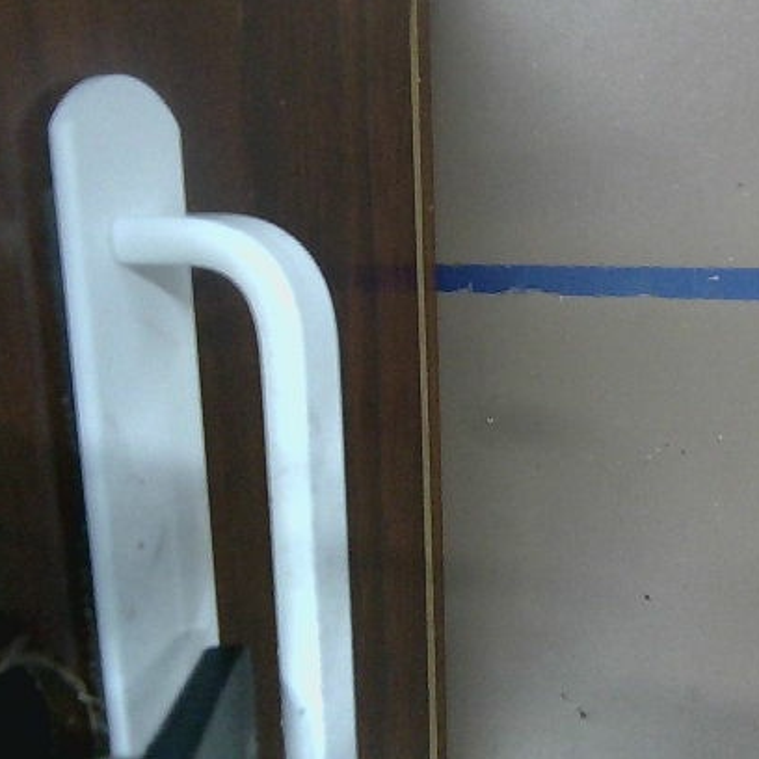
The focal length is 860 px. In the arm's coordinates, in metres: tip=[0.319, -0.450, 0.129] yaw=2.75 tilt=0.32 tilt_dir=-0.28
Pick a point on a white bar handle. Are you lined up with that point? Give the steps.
White bar handle: pixel (292, 452)
Where the gripper would land: (609, 468)
Offset right in the picture ≈ -0.026 m
Offset up in the picture ≈ 0.047 m
Picture right, in the arm's axes = (cos(yaw), sin(yaw)) = (cos(2.75), sin(2.75)) = (-0.924, 0.382)
Picture up, in the arm's axes = (-sin(yaw), cos(yaw)) = (-0.382, -0.924)
Move = offset right × picture right + offset up × picture up = -0.026 × (-0.924, 0.382) + 0.047 × (-0.382, -0.924) = (0.006, -0.053) m
Goal = tip + move = (0.319, -0.450) + (0.006, -0.053) = (0.325, -0.503) m
Length of the move = √(0.006² + (-0.053)²) = 0.053 m
Lined up (within 0.02 m)? 0.053 ≥ 0.02, so no
